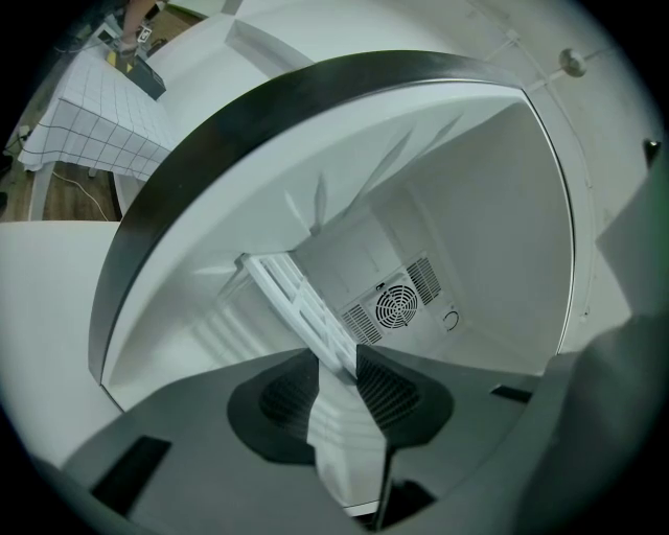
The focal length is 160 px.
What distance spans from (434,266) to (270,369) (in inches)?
12.04

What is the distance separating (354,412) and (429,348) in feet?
0.725

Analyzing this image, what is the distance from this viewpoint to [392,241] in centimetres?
25.6

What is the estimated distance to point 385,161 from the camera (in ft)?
0.224

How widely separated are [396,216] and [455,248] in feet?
0.382

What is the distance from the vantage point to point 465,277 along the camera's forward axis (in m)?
0.245

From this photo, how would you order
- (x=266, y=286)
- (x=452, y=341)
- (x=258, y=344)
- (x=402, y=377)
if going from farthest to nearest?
(x=452, y=341)
(x=258, y=344)
(x=266, y=286)
(x=402, y=377)

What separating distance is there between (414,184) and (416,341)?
301mm

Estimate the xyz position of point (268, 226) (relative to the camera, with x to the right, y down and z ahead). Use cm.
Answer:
(-3.2, -2.0, 7.0)

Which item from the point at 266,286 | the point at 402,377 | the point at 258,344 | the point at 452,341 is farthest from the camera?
the point at 452,341

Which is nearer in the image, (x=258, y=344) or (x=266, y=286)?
(x=266, y=286)

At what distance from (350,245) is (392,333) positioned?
0.186 metres

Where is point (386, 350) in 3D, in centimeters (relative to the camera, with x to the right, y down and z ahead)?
(2.9, 4.7, 8.3)

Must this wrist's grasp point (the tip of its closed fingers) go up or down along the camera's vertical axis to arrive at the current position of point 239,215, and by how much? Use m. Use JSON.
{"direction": "up", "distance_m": 0.068}

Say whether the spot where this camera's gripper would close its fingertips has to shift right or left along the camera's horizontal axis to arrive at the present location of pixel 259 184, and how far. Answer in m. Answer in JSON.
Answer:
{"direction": "left", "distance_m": 0.025}

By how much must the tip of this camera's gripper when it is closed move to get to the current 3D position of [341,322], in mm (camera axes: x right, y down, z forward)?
(3, 40, 157)

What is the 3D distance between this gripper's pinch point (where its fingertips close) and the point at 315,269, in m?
0.155

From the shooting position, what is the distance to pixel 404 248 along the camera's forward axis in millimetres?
259

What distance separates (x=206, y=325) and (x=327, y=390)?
0.864 ft

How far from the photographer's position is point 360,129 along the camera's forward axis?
3.3cm

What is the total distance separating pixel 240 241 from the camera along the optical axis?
6.5cm

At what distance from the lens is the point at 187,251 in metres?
0.033

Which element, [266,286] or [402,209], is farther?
[402,209]

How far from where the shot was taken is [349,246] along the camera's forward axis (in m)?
0.249

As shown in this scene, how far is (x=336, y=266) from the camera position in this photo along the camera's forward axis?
25.2 cm

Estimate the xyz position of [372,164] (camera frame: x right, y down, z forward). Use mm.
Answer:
(17, -47, 63)
